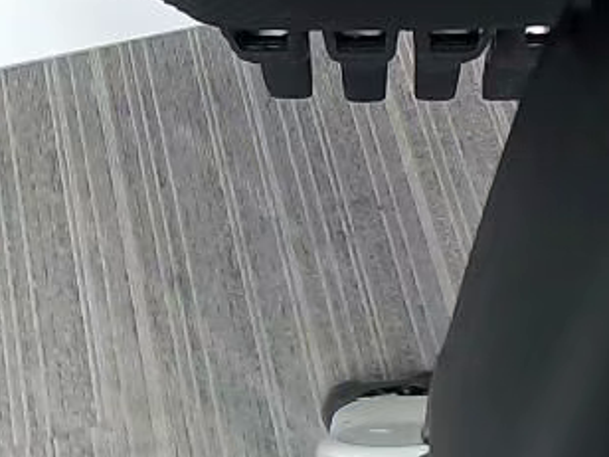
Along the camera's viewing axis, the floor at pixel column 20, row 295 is 0.673 m out.
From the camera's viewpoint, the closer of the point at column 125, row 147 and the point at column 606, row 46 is the point at column 606, row 46.
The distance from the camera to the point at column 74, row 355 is 0.653 m.
